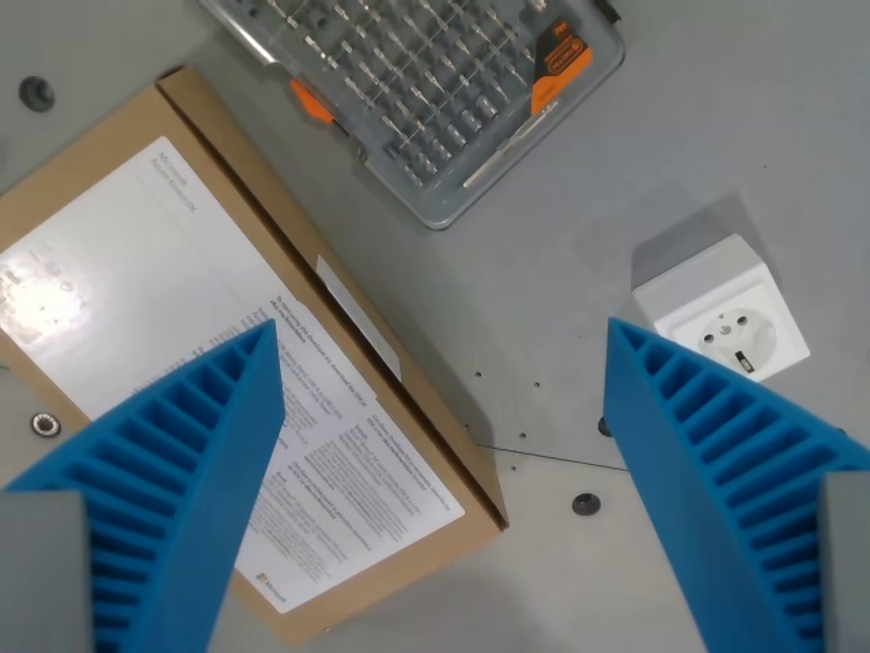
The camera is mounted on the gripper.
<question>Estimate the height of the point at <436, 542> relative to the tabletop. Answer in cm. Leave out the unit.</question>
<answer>6.2</answer>
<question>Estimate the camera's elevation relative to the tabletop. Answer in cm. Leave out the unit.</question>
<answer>42.8</answer>
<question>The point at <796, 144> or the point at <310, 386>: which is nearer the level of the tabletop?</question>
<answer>point at <796, 144></answer>
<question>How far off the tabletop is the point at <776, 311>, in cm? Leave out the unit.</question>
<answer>5.0</answer>
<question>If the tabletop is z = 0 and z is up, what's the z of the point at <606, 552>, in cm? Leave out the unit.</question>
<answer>0.0</answer>
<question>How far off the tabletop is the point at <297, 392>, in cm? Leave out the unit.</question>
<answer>5.9</answer>
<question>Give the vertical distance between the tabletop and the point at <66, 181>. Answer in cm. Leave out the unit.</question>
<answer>5.4</answer>
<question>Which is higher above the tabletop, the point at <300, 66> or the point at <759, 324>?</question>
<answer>point at <759, 324></answer>
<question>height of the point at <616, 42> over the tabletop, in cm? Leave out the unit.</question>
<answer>1.7</answer>
